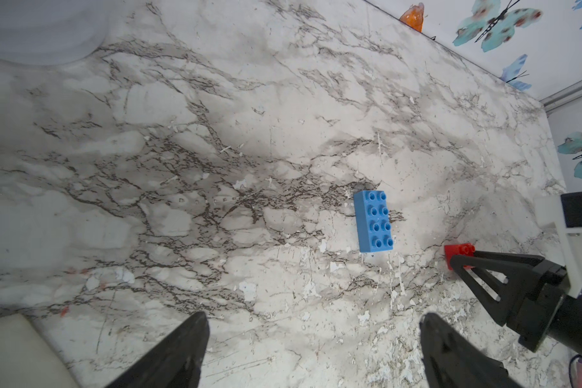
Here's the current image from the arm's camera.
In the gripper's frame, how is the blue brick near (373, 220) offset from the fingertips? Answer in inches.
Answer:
Right by 2.6 inches, down by 1.6 inches, forward by 5.6 inches
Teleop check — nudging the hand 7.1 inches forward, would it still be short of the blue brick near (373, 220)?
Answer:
No
